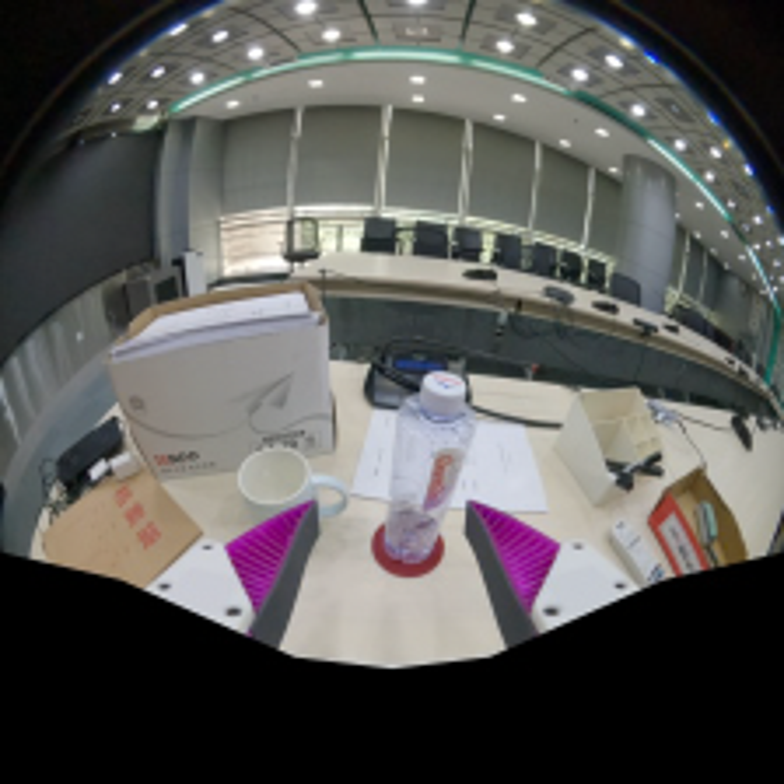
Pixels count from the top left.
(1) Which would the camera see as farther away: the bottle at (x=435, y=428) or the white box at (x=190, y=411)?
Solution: It's the white box.
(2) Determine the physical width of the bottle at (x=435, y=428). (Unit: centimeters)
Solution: My estimate is 5.2 cm.
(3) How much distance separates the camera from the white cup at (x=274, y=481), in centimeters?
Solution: 35.3 cm or so.
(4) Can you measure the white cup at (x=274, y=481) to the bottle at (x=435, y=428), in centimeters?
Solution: Just about 24.3 cm.
